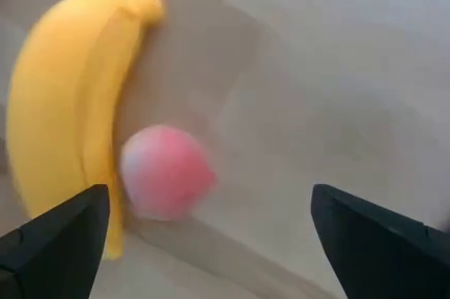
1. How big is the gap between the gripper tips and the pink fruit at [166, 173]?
2.0 centimetres
